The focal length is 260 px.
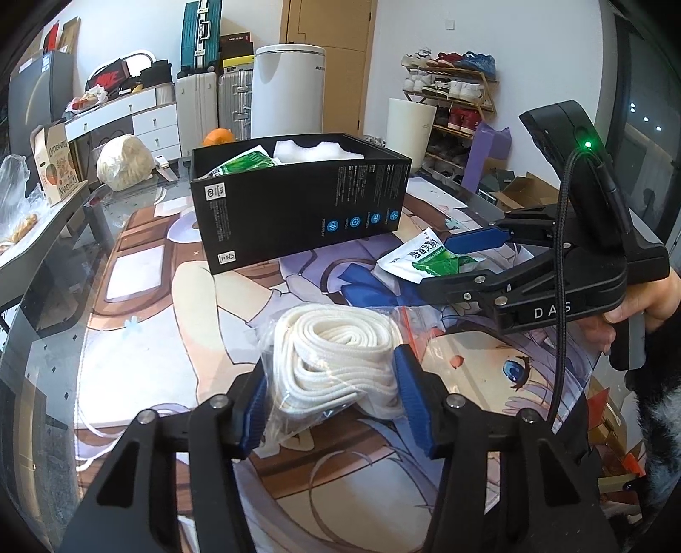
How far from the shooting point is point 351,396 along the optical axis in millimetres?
97

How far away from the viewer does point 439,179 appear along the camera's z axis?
0.422 metres

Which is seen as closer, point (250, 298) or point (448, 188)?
point (250, 298)

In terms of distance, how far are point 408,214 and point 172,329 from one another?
25.7 cm

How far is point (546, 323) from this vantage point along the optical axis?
101mm

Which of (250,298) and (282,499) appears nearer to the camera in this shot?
(282,499)

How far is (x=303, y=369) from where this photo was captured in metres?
0.100

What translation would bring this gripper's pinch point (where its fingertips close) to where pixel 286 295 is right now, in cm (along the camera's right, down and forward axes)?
(-3.5, -2.6, 4.1)

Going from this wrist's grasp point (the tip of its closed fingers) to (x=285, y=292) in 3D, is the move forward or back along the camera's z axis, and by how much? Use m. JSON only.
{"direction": "forward", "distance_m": 0.043}

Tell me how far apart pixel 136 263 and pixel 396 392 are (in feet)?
0.749

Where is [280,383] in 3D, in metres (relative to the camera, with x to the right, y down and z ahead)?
(-0.023, 0.040, 0.095)

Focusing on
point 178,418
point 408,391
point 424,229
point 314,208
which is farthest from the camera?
point 424,229

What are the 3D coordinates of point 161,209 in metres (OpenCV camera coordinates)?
(-0.218, -0.090, 0.259)

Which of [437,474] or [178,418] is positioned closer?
[178,418]

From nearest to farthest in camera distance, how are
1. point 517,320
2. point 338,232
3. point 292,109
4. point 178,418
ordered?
1. point 178,418
2. point 517,320
3. point 338,232
4. point 292,109

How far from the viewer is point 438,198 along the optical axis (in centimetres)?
33.6

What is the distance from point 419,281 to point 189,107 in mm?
1947

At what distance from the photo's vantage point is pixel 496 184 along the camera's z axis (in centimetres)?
116.2

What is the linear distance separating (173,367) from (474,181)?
1.582 metres

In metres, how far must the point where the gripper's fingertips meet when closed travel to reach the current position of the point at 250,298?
0.072

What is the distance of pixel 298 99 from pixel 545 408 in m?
0.511

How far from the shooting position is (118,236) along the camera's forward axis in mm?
212

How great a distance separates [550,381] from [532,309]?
0.260 feet

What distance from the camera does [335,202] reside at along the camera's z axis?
193mm

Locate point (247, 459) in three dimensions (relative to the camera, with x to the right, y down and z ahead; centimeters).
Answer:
(-4.0, 7.9, 9.1)

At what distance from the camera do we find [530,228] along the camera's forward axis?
0.158 m

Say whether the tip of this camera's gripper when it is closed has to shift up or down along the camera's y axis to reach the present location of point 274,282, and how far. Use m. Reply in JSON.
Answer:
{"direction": "up", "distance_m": 0.035}
